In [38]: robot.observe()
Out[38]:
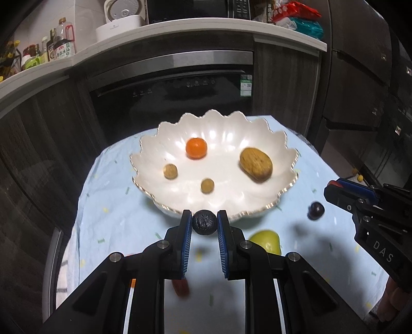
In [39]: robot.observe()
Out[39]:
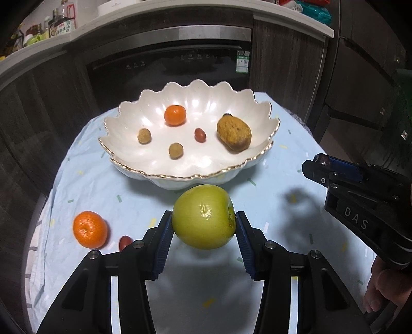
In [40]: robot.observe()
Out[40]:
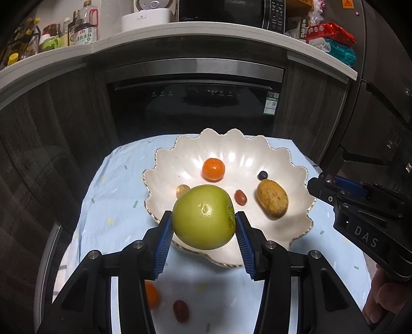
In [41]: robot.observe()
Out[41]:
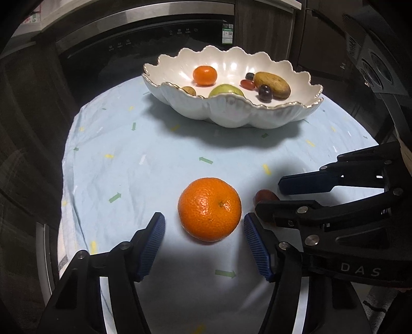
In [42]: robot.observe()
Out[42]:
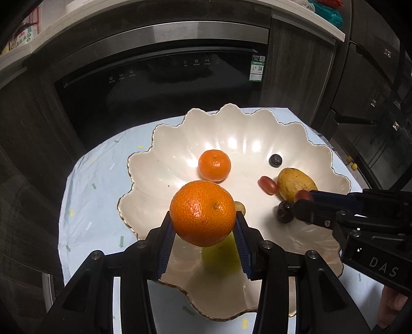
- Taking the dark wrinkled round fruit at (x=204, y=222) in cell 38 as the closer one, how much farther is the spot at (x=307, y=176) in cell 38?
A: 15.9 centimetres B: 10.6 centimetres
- A
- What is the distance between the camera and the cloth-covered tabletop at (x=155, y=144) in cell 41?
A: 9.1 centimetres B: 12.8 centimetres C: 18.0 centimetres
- C
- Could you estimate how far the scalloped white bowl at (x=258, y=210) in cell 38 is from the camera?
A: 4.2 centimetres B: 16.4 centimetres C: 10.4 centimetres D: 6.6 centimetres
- B
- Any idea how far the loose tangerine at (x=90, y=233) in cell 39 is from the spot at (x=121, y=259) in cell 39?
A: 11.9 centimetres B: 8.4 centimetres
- A
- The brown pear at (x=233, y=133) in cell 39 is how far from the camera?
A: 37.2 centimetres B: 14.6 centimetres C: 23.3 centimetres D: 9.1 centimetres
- C
